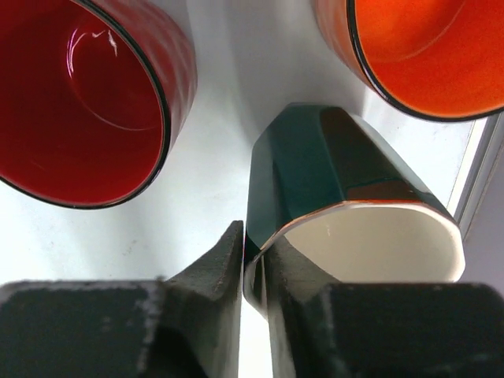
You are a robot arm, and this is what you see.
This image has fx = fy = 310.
Input: Which of the dark green mug @ (330, 170) or the red mug @ (78, 95) is nearest the gripper's fingertips?
Output: the dark green mug
